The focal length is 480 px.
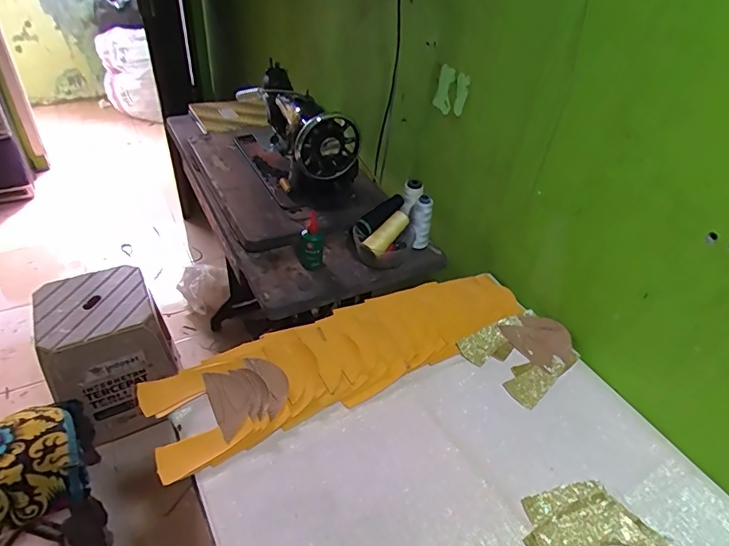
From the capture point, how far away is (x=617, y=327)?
723 mm

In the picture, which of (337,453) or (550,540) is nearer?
(550,540)

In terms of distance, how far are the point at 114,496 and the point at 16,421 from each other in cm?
36.8

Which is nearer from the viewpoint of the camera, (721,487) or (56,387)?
(721,487)

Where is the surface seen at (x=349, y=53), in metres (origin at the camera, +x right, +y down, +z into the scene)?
(-0.040, -0.575, 1.257)

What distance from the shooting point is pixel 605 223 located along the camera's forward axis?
0.710 metres

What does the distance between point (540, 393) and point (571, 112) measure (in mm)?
427

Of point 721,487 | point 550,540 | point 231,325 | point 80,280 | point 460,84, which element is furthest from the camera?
point 231,325

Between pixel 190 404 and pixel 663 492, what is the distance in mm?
650

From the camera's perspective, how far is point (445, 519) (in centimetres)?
58.1

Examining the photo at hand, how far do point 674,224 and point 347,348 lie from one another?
0.483 meters

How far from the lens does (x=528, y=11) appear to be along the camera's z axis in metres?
0.722

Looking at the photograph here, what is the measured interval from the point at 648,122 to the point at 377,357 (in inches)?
19.45

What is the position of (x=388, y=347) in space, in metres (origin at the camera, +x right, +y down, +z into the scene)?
(0.039, 0.120, 0.773)

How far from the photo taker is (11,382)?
161.6 centimetres

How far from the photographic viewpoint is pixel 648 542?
572 mm

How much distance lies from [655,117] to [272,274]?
25.81 inches

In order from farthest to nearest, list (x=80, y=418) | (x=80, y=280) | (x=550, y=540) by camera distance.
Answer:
(x=80, y=280) → (x=80, y=418) → (x=550, y=540)

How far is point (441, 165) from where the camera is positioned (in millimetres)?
1033

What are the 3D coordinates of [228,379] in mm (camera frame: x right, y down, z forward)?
(-198, 155, 700)

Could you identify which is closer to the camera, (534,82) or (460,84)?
(534,82)

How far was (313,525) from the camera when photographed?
0.565 metres

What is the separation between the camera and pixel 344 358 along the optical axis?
74.5cm
